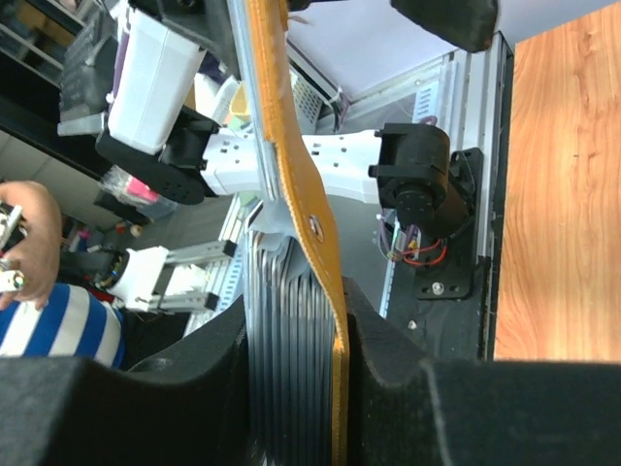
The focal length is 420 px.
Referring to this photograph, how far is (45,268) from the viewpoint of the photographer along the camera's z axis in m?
0.882

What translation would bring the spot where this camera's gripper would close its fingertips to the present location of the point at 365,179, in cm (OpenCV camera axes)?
(5.5, -7.1, 25.4)

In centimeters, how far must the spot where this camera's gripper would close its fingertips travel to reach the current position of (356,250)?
44.8

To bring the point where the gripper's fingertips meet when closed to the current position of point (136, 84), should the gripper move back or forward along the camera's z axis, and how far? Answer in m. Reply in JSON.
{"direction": "forward", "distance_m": 0.206}

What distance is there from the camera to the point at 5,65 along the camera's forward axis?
3622 millimetres

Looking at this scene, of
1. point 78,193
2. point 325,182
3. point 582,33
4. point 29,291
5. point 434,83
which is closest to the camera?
point 325,182

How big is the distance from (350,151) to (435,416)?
39.8 centimetres

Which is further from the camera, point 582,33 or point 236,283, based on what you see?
point 236,283

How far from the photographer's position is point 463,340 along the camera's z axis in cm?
42.2

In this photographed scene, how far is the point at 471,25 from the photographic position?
0.424 feet

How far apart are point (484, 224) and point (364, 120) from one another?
337 mm

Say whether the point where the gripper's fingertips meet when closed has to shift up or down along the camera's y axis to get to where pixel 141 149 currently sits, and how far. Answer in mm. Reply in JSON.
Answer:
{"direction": "up", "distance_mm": 103}

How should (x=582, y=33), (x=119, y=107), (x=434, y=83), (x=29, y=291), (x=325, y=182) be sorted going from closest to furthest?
(x=119, y=107) < (x=325, y=182) < (x=582, y=33) < (x=434, y=83) < (x=29, y=291)

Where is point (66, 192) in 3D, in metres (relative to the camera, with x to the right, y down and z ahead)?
(-2.275, -0.378, 3.947)

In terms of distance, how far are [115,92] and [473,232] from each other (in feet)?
1.281

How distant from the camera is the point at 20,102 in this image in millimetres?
3637

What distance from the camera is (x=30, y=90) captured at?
3720 millimetres

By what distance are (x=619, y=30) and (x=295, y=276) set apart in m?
0.566

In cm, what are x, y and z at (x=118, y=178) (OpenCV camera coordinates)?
(-159.4, -45.9, 351.8)

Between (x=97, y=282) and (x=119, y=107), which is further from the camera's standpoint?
(x=97, y=282)

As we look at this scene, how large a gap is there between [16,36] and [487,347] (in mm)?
4595

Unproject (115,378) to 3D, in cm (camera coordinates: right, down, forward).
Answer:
(-1.9, 1.4, 4.2)

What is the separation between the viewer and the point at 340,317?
3.60 inches

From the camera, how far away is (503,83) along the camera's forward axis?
558mm

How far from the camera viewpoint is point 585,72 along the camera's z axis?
46.5cm

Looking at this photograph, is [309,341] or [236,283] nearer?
[309,341]
